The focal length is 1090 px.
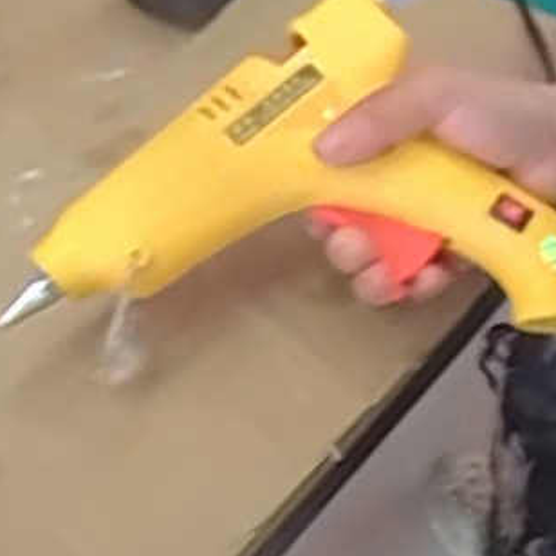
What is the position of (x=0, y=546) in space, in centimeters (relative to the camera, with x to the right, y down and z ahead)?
(-10.1, 9.8, 40.4)

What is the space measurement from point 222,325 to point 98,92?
16.9 centimetres

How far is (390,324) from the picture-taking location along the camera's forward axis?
433mm

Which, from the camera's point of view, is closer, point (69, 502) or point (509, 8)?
point (69, 502)

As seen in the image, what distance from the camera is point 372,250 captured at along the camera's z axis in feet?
1.35

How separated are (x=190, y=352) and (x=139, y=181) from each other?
2.88 inches

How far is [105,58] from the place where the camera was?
570mm

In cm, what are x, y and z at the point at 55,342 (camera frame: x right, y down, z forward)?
(-9.0, 2.6, 44.8)

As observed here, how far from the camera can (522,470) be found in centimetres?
71.9

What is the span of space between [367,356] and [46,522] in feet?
0.45

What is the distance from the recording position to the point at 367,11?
0.43 meters

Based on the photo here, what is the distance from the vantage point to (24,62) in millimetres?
567

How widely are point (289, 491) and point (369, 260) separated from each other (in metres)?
0.09

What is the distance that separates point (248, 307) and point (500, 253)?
0.359 ft

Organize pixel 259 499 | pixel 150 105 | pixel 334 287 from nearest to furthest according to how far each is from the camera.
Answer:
pixel 259 499 → pixel 334 287 → pixel 150 105

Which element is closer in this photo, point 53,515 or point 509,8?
point 53,515

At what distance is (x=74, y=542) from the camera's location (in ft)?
1.32

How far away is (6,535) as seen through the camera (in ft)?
1.33

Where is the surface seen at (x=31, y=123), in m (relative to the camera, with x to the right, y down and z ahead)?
(-0.119, -0.074, 0.541)

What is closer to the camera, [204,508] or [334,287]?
[204,508]

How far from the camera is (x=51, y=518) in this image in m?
0.41

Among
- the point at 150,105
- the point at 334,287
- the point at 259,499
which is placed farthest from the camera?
the point at 150,105

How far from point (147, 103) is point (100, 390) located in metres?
0.17
